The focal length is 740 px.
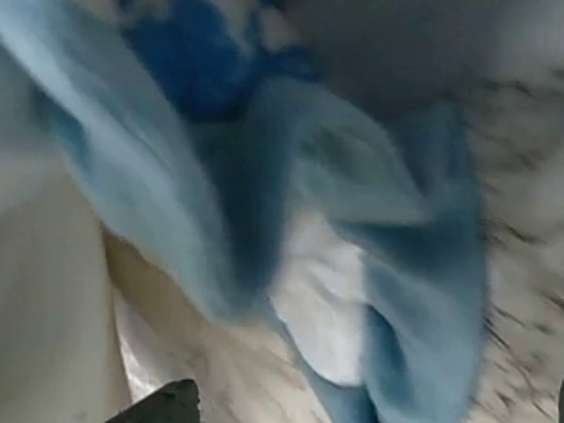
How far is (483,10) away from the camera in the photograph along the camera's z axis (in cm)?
13.0

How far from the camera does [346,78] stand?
0.178 meters

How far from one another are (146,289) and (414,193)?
1.088 feet

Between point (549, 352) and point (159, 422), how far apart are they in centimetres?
7.9

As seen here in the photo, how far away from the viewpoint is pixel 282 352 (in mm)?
292

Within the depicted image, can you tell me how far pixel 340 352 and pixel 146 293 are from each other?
0.876 feet

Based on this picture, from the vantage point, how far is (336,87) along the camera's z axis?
0.183 meters

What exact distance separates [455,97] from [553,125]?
2.5 centimetres

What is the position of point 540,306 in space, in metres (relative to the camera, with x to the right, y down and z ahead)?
(0.052, 0.019, 0.144)

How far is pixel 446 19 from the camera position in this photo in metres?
0.140

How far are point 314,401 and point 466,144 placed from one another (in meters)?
0.160

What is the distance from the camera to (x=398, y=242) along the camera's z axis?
0.543 ft

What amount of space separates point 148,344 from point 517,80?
0.432 meters

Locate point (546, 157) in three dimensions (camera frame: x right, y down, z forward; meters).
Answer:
(0.047, -0.010, 0.129)

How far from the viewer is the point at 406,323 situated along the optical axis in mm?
182

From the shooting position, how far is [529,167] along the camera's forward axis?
0.438 feet

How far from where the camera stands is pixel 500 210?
14.5 cm

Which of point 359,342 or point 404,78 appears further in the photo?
point 359,342

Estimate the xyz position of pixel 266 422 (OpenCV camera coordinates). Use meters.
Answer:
(-0.007, 0.100, 0.351)
